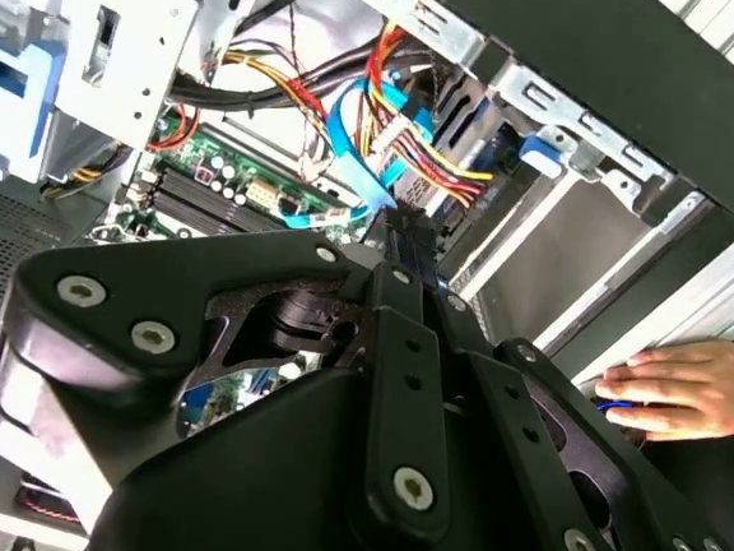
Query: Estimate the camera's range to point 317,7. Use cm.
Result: I'd estimate 30.6 cm.
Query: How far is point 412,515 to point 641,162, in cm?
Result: Best guess: 17.7 cm.
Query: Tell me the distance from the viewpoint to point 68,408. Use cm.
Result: I'd say 6.6 cm.
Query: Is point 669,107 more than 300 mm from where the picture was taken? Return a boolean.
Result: False
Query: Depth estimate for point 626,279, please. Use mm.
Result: Somewhere near 218 mm.
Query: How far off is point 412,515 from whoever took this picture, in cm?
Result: Its depth is about 6.1 cm.
